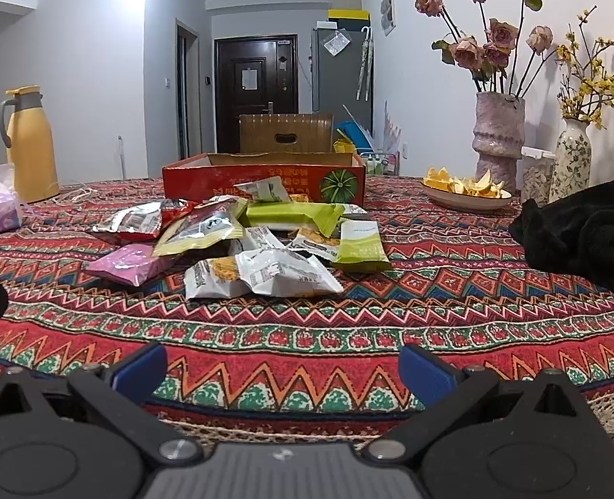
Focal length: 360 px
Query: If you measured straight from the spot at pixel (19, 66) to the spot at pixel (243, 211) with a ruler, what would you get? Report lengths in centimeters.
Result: 391.3 cm
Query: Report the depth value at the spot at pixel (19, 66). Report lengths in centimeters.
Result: 237.9 cm
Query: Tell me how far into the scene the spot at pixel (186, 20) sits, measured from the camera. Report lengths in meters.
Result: 3.351 m
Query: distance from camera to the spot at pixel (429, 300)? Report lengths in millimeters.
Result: 284 mm
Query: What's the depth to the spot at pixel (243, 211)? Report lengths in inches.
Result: 17.5 in
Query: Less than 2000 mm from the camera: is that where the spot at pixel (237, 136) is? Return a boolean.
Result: false
